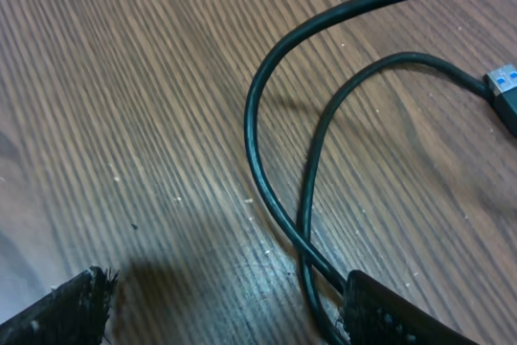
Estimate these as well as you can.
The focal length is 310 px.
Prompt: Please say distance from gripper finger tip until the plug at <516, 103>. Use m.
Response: 0.152m

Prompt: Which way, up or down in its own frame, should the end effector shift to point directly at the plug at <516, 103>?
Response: up

